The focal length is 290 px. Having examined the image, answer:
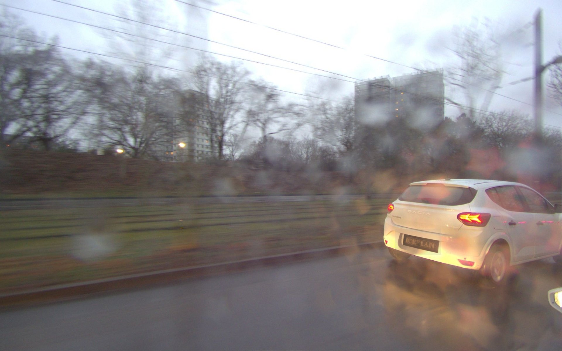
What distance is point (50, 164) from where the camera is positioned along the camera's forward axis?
21715 millimetres

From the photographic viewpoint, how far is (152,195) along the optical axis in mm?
20787

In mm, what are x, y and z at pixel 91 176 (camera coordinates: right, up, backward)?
(-14606, 105, -21913)

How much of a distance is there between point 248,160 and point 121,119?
13.2 m

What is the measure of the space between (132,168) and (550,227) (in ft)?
85.4

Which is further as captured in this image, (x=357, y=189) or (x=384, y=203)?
(x=357, y=189)

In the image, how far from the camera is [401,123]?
77.1ft

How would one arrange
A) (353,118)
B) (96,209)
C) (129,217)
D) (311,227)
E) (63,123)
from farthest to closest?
1. (353,118)
2. (63,123)
3. (96,209)
4. (129,217)
5. (311,227)

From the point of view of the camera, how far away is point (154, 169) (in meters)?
25.0

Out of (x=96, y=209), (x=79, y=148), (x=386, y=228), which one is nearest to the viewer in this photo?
(x=386, y=228)

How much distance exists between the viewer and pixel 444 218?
3659 mm

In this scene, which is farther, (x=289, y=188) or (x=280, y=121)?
(x=289, y=188)

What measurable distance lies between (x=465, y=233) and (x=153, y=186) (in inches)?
895

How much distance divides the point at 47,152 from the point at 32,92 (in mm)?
7276

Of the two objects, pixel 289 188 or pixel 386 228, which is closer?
pixel 386 228

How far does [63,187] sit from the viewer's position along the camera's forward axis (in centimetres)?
1978

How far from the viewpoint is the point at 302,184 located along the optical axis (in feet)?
99.3

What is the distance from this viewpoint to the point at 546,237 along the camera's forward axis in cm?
489

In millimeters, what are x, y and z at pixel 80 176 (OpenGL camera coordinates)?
(-15054, 51, -21347)

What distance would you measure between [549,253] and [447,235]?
287 centimetres

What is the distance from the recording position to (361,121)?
29871mm

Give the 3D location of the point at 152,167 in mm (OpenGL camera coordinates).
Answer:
(-11426, 828, -25208)

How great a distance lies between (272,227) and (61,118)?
1011 inches
